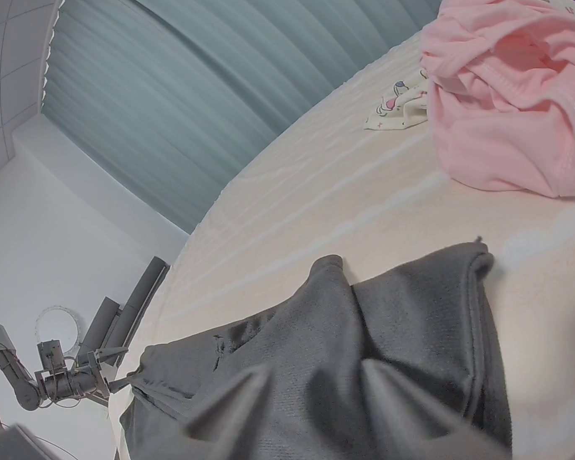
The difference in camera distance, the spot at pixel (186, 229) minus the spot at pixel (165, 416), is 2264 mm.
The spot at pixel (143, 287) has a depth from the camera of 1987 mm.
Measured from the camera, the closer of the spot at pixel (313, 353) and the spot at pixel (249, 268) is the spot at pixel (313, 353).
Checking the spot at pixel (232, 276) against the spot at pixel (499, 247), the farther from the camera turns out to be the spot at pixel (232, 276).
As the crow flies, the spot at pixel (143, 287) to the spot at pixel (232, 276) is 2245 mm.
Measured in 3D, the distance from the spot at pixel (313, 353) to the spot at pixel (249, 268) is 179 mm.
